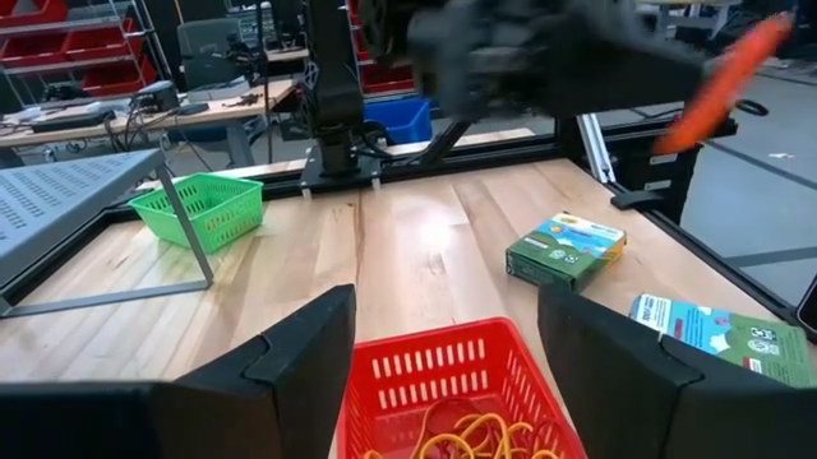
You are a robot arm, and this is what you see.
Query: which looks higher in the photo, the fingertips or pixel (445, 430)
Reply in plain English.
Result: In the photo, the fingertips appear higher than pixel (445, 430).
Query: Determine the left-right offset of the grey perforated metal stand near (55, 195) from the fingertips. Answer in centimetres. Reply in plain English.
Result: For the fingers to line up with the grey perforated metal stand near (55, 195), the hand should shift 26.6 cm left.
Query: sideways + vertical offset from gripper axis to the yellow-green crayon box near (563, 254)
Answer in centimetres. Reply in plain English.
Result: To line the gripper up with the yellow-green crayon box near (563, 254) in its own frame, it should move 12.9 cm right and 9.3 cm down.
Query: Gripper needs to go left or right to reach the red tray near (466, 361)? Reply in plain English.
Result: To grasp the red tray near (466, 361), the jaws have to slide right.
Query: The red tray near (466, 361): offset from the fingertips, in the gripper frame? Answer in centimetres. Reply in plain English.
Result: In the end effector's frame, the offset from the fingertips to the red tray near (466, 361) is 2.6 cm right, 12.0 cm down and 13.5 cm forward.
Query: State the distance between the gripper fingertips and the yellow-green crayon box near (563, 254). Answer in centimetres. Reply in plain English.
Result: The gap from the gripper tips to the yellow-green crayon box is around 30.1 cm.
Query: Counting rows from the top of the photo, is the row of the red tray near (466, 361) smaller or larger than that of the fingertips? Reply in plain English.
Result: The row number is larger for the red tray near (466, 361).
